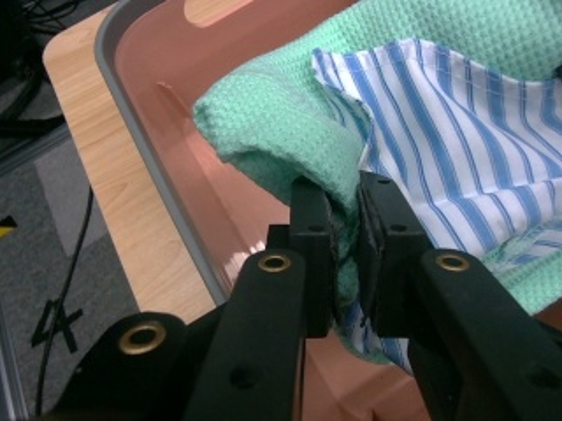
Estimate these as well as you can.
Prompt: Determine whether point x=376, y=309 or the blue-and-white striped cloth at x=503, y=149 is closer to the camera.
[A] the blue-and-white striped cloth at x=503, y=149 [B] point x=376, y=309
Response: [B]

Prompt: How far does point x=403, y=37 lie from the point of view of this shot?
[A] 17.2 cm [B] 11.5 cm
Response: [B]

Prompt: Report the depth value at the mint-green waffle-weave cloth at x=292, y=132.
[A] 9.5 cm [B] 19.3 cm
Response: [A]

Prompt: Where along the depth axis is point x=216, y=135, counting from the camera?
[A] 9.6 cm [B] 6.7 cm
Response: [A]

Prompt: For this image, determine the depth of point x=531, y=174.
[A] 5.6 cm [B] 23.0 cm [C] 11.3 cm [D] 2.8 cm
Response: [C]

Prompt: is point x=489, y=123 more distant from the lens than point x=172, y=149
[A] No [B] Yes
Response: [A]

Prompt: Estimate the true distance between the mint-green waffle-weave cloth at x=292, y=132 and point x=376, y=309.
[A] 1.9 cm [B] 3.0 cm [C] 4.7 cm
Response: [C]

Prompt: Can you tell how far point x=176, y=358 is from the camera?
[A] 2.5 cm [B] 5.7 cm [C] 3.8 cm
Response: [B]

